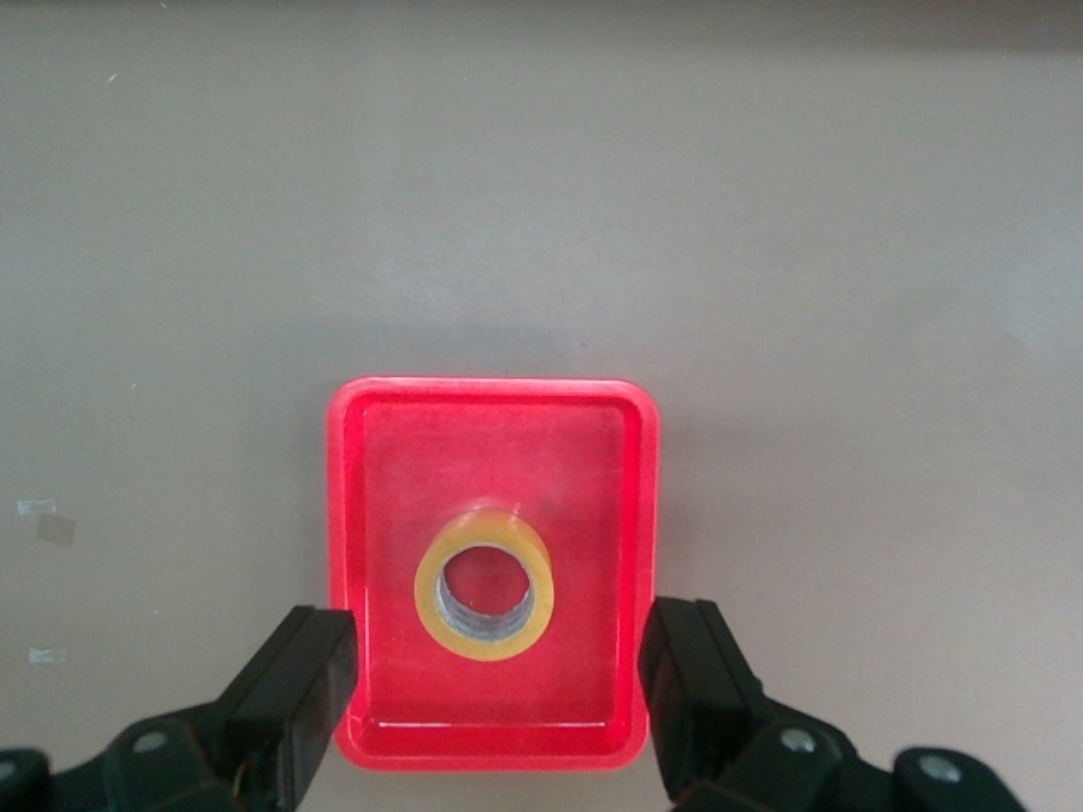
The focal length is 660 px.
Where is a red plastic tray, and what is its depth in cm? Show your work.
Location: (559, 455)
Opposite edges: (493, 379), (493, 768)
Apparent size = 768 − 379 = 389 px
Physical size ≈ 32.9 cm
Depth = focal length × physical size ÷ apparent size = 660 × 32.9 ÷ 389 = 55.8 cm
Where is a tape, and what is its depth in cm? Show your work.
Location: (479, 635)
Opposite edges: (484, 510), (484, 660)
Apparent size = 660 − 510 = 150 px
Physical size ≈ 11.9 cm
Depth = focal length × physical size ÷ apparent size = 660 × 11.9 ÷ 150 = 52.4 cm
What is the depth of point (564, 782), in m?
0.583
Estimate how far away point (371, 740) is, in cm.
55.8
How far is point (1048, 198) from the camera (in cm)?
54.3
